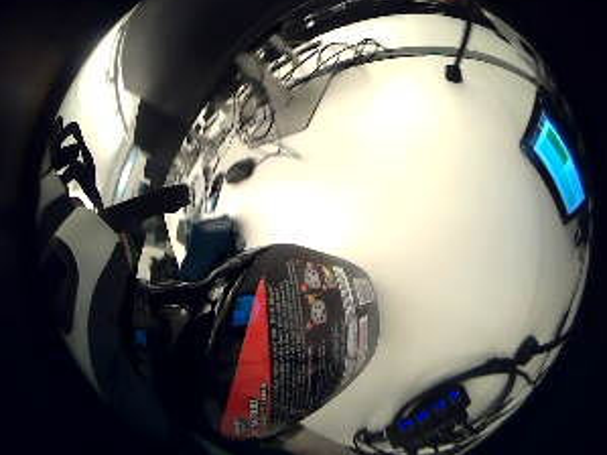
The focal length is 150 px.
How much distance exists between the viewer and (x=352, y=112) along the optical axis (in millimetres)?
208

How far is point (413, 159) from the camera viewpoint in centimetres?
14.6

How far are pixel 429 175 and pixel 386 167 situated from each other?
0.173 ft

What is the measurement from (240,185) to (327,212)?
0.794 ft

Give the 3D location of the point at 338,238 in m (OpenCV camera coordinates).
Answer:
(0.042, 0.014, 0.185)

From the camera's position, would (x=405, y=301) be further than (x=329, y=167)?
No

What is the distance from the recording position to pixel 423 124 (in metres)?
0.141

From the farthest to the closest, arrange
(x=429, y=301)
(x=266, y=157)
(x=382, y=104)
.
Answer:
(x=266, y=157) → (x=382, y=104) → (x=429, y=301)

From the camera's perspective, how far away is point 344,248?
17.8 cm

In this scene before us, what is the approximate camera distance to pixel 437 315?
105 mm

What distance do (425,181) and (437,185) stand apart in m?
0.015

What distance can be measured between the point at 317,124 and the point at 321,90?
111mm

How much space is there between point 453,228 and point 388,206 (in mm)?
76

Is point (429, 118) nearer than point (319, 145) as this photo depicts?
Yes

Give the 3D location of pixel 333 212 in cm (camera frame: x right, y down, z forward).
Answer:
(3.9, -2.0, 19.4)

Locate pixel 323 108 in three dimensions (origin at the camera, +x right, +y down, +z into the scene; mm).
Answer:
(36, -230, 245)

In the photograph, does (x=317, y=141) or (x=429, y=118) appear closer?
(x=429, y=118)

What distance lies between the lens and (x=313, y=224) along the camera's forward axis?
0.685ft

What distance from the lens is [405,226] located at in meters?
0.144

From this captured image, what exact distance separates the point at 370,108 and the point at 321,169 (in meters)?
0.135

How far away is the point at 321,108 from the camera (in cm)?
24.8

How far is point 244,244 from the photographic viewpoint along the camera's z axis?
28.7 cm

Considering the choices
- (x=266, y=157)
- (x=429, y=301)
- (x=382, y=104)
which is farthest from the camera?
(x=266, y=157)
